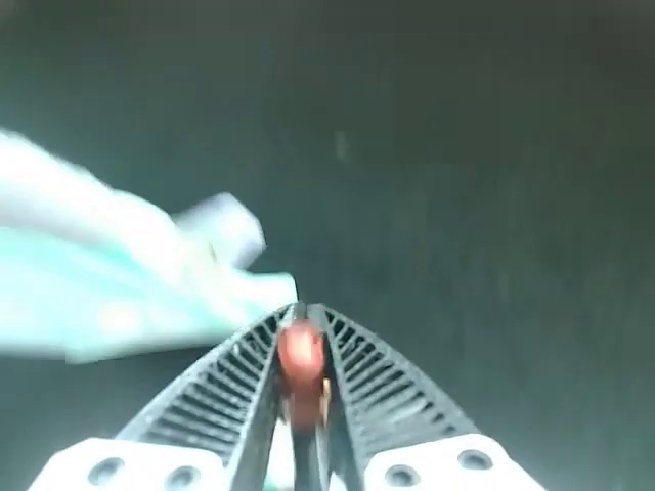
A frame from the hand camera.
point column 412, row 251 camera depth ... 0.275 m
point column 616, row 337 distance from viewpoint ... 0.228 m
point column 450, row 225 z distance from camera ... 0.278 m
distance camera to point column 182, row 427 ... 0.086 m
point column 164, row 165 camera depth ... 0.340 m
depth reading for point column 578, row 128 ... 0.294 m
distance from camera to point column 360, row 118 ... 0.336 m
